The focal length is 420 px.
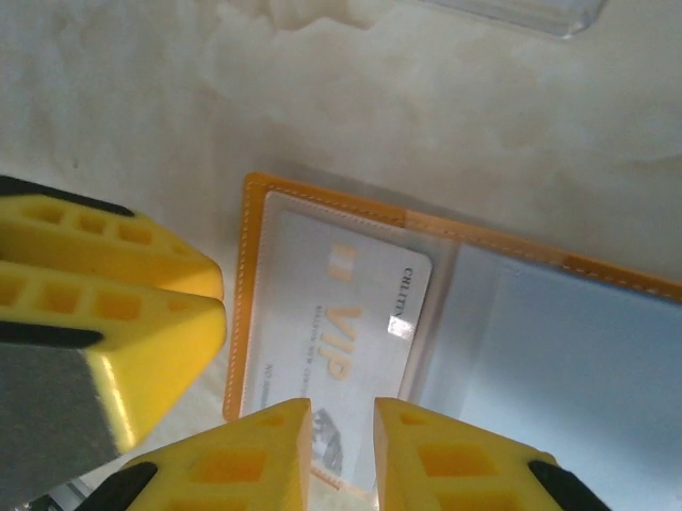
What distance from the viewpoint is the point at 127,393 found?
0.298 ft

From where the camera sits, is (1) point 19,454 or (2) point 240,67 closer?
(1) point 19,454

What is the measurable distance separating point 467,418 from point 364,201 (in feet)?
0.23

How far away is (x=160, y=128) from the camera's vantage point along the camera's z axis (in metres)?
0.17

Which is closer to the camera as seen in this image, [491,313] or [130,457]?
[491,313]

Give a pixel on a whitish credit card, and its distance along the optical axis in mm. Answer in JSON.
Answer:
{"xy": [345, 305], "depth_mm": 131}

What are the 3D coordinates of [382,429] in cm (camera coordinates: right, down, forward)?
(0.8, 3.2, 7.8)

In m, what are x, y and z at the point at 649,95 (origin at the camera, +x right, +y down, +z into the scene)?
(0.069, -0.037, 0.092)

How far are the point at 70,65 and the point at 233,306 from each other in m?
0.15

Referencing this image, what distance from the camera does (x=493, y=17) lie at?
0.11 m

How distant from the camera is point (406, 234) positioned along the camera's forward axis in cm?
11.9

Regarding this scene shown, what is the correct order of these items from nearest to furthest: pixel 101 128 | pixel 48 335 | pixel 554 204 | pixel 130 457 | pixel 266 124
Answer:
pixel 48 335 → pixel 554 204 → pixel 266 124 → pixel 101 128 → pixel 130 457

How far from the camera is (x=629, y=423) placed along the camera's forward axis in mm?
95

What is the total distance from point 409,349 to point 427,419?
0.144 ft

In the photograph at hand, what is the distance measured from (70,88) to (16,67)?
53mm

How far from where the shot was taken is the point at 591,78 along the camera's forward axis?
0.10 meters

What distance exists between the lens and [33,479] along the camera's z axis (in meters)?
0.09

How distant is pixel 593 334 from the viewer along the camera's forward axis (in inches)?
3.81
